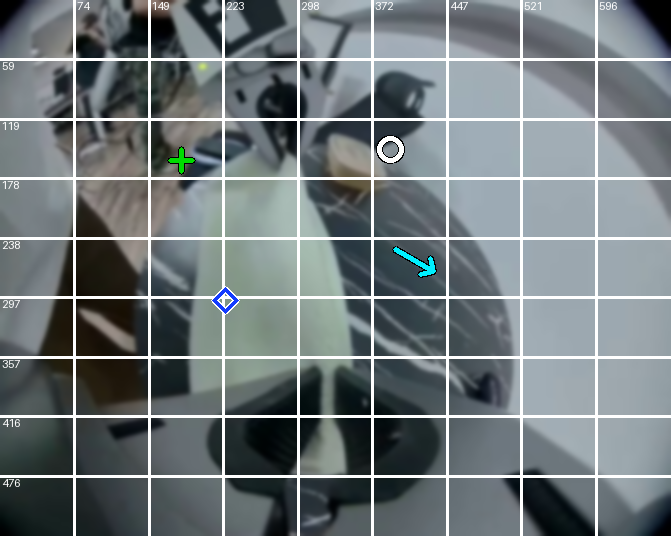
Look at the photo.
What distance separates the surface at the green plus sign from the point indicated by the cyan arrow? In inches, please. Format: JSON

{"answer_in": 75}

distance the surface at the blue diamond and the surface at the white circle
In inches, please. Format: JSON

{"answer_in": 45}

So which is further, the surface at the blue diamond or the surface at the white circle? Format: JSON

{"answer": "surface at the white circle"}

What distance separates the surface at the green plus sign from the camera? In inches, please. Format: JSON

{"answer_in": 44}

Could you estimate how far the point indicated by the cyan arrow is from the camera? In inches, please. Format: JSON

{"answer_in": 13}

